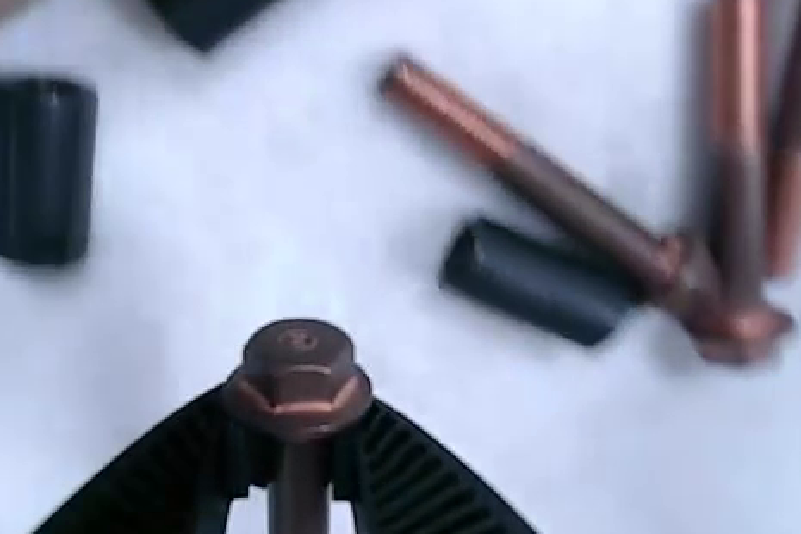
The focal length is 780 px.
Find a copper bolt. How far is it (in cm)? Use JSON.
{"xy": [746, 329], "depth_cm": 16.0}
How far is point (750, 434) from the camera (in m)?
0.19
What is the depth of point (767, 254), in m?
0.16
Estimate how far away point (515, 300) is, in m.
0.16
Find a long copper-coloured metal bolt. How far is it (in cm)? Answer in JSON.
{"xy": [672, 266], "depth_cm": 15.6}
